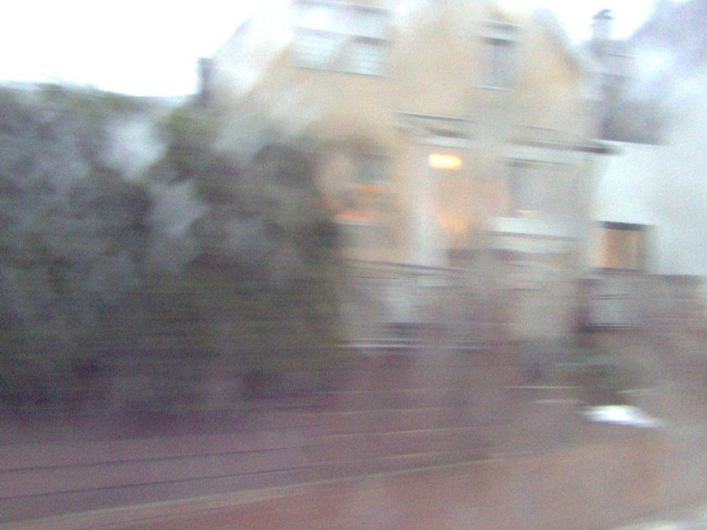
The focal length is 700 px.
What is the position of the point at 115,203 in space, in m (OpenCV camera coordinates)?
(-1.38, -0.35, 3.95)

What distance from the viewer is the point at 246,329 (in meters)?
4.46

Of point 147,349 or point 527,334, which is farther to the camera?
point 527,334

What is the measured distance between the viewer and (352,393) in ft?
17.5

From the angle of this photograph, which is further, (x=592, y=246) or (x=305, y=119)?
(x=592, y=246)

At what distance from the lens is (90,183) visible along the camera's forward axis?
3.86 m

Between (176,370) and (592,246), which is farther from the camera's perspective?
(592,246)

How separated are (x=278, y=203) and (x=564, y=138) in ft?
35.7

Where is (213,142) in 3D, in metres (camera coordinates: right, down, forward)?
(-0.90, -0.75, 4.45)

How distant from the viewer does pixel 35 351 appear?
353 cm

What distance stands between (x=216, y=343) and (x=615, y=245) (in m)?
12.4

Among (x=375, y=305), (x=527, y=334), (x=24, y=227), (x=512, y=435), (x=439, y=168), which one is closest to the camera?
(x=24, y=227)

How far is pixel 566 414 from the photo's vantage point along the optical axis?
866cm

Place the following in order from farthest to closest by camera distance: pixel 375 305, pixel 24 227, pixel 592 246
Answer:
pixel 592 246 → pixel 375 305 → pixel 24 227

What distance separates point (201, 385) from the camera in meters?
4.34

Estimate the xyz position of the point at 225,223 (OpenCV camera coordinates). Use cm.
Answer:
(-82, -25, 441)

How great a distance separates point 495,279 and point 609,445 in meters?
2.03

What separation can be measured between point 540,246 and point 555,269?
1.51 ft

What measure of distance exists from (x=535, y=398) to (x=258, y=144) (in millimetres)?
6404

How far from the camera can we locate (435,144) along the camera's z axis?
12.4 metres

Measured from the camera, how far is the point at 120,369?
3898 mm

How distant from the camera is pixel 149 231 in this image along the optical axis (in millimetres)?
4035

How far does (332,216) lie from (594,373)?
20.2 feet
